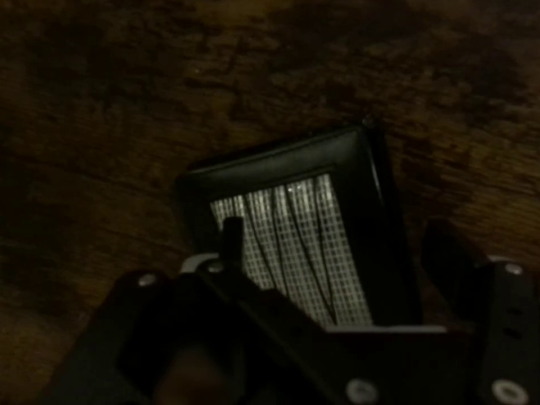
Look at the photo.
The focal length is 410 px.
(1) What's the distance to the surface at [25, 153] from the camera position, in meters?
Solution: Approximately 0.216 m.
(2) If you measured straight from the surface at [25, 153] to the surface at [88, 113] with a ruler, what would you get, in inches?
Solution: Around 1.8 in.
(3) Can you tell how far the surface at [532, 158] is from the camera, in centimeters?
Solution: It's roughly 17.4 cm from the lens.
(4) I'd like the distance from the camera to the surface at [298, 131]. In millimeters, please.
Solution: 188 mm.
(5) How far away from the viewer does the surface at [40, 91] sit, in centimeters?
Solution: I'd estimate 20.5 cm.
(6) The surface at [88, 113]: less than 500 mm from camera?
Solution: yes
